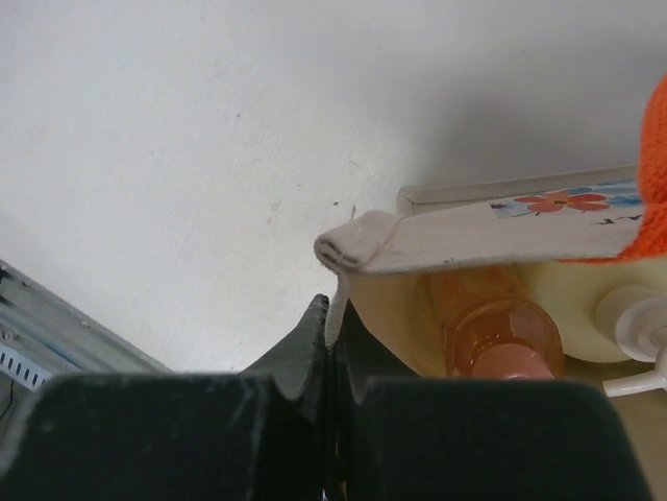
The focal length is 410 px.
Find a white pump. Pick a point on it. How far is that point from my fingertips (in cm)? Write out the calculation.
Where the fingertips would meet: pixel (331, 301), depth ~ 14.9 cm
White pump: pixel (631, 315), depth ~ 26.4 cm
Ahead = object depth - fingertip depth = 26.4 - 14.9 = 11.5 cm
Right of the fingertips ~ 19.6 cm
Down from the fingertips ~ 2.3 cm
Straight-line distance = sqrt(ahead**2 + right**2 + down**2) = sqrt(11.5**2 + 19.6**2 + 2.3**2) = 22.8 cm
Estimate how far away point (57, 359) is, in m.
0.43
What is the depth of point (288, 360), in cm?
8.6
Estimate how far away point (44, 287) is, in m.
0.41
